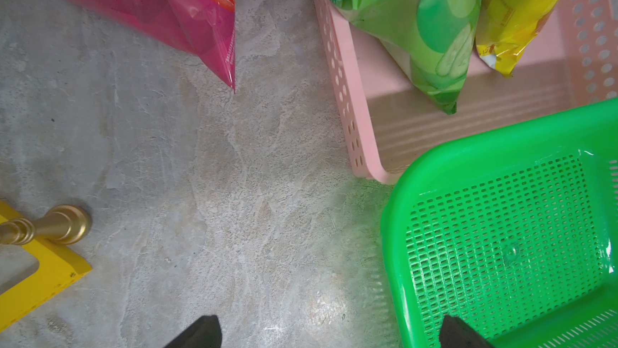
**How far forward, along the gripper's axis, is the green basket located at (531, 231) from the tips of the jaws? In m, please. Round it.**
0.17 m

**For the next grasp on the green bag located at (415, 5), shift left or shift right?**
Right

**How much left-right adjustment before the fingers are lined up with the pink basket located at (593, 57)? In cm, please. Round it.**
Right by 31 cm

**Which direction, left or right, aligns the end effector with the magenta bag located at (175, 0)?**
Left

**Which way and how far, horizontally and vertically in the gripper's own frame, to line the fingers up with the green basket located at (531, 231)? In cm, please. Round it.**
Right by 24 cm, down by 9 cm

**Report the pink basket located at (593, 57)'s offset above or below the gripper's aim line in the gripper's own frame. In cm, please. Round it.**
Up by 9 cm

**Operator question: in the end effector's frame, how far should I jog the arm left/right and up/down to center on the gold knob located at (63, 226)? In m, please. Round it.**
Left by 0.21 m, down by 0.02 m

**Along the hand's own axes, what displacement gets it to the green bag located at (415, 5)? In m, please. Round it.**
Right by 0.05 m, up by 0.11 m, forward by 0.10 m

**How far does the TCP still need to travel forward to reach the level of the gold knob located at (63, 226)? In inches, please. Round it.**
3 in

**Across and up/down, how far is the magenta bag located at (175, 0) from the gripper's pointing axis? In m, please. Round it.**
Left by 0.09 m, up by 0.12 m

